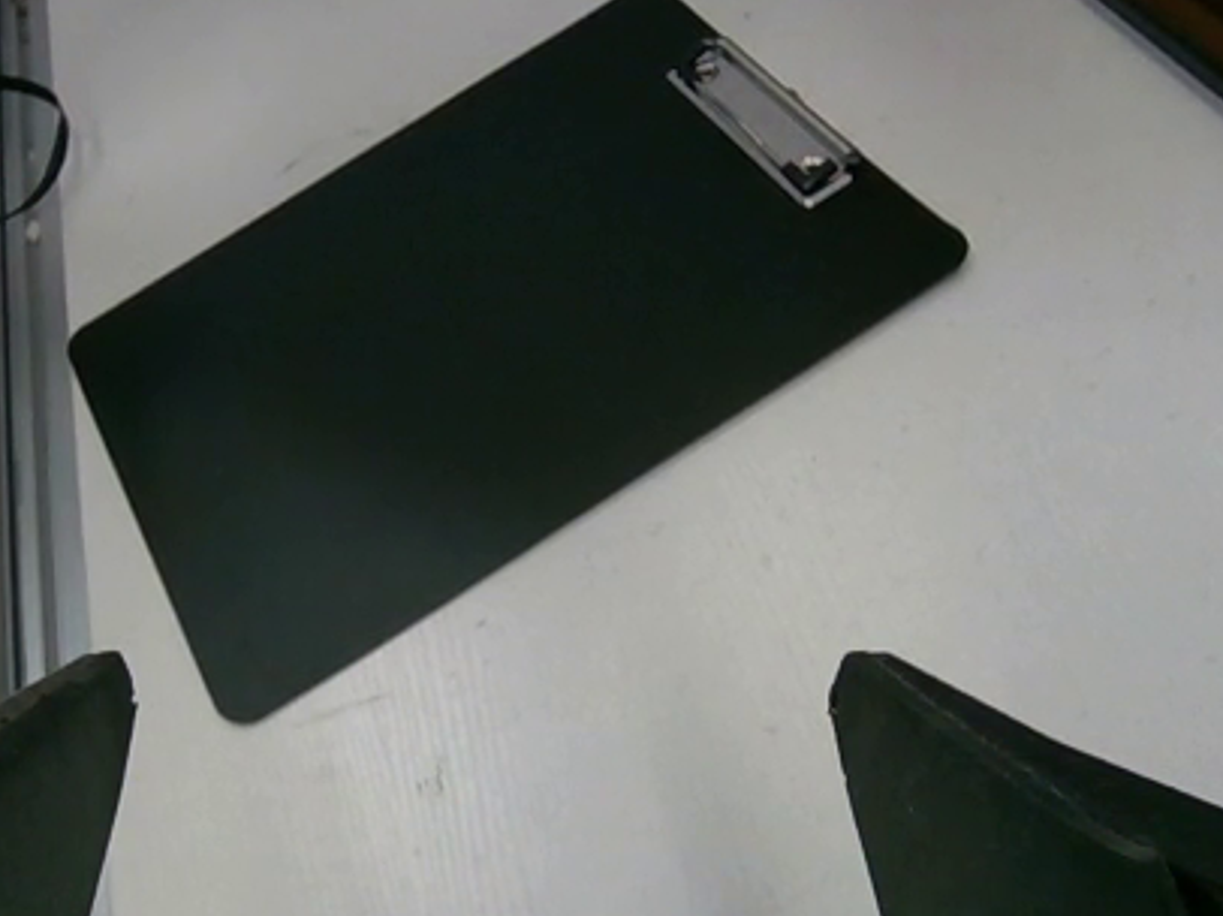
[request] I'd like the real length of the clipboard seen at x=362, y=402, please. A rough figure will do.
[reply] 12in.
